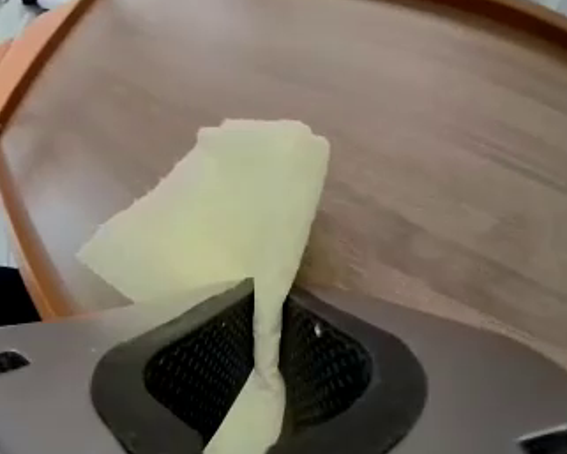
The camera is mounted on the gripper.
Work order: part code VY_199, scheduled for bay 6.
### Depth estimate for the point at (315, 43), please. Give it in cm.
12.6 cm.

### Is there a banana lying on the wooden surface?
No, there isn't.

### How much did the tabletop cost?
I can't tell the tabletop's price from a photo.

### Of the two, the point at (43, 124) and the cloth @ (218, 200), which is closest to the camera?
The cloth @ (218, 200).

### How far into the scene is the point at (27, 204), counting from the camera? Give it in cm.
17.3 cm.

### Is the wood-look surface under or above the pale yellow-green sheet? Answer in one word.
Under

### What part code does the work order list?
The work order lists part code VY_199.

